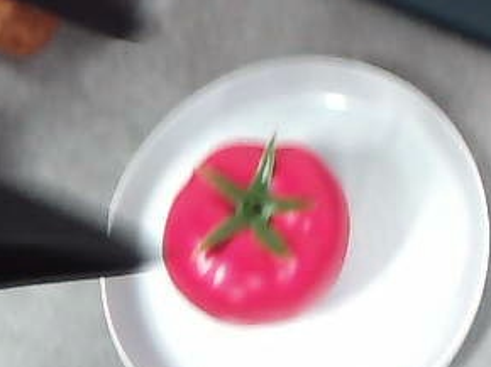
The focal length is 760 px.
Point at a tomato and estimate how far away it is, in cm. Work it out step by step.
Location: (256, 229)
Opposite edges: (165, 230), (347, 230)
Size in the image = 347 - 165 = 182 px
True size ≈ 7.9 cm
Depth = focal length × true size / size in the image = 760 × 7.9 / 182 = 33.0 cm
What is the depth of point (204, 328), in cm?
36.5
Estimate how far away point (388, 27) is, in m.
0.390
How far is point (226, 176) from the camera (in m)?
0.321
